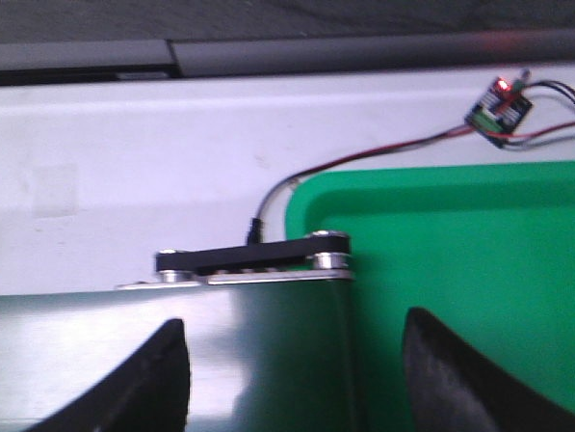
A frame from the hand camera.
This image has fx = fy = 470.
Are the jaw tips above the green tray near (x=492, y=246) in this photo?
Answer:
No.
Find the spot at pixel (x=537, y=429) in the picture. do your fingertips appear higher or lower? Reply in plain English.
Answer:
In the picture, the fingertips appear higher than the spot at pixel (x=537, y=429).
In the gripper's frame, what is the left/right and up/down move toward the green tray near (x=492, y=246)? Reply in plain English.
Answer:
To center the green tray near (x=492, y=246) on the tool axis, the gripper moves 13.7 centimeters to the right and 6.4 centimeters down.
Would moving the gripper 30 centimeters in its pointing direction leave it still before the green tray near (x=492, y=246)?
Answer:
No
